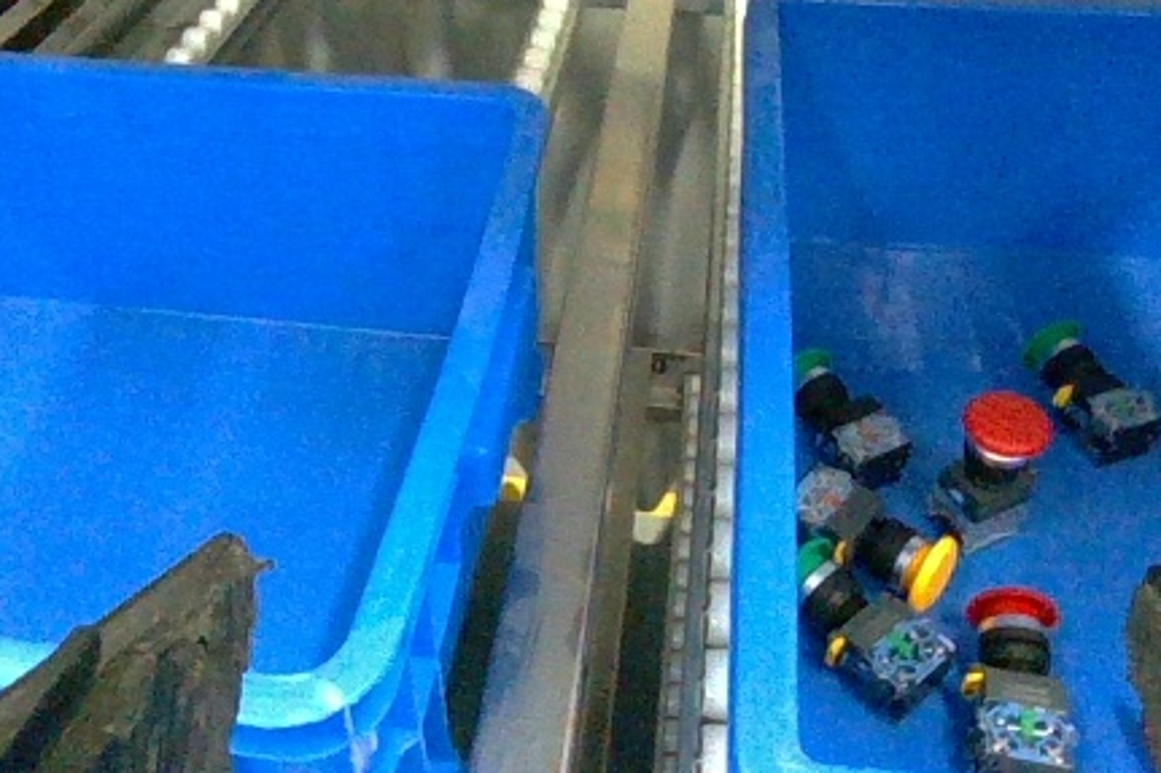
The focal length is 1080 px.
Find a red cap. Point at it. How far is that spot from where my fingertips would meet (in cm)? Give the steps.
Where the fingertips would meet: pixel (680, 573), depth ≈ 10.2 cm
Red cap: pixel (1008, 424), depth ≈ 50.8 cm
Forward = object depth - fingertip depth = 50.8 - 10.2 = 40.6 cm
Right of the fingertips ≈ 19.1 cm
Down from the fingertips ≈ 1.5 cm
Distance = √(forward² + right² + down²) = √(40.6² + 19.1² + 1.5²) = 44.9 cm
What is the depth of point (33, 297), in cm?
65.7
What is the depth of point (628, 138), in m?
0.771
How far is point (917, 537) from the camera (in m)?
0.496
